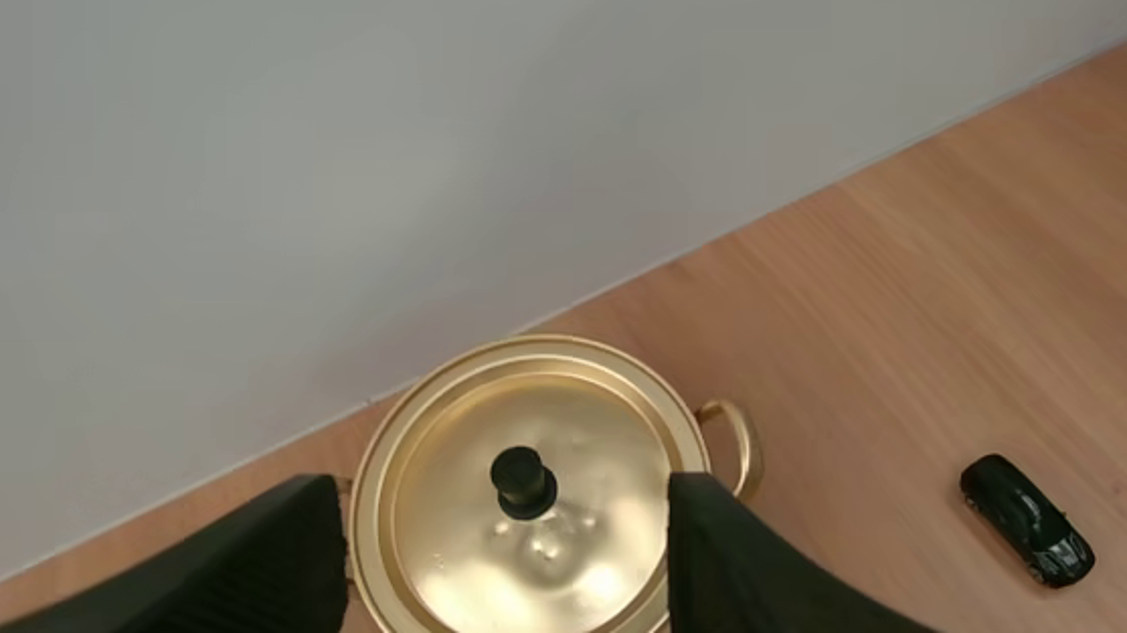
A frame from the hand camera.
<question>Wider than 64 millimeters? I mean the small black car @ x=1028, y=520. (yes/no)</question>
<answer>no</answer>
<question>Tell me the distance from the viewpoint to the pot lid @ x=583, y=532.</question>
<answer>347 millimeters</answer>
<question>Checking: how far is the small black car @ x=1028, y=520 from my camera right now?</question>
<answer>375 millimeters</answer>
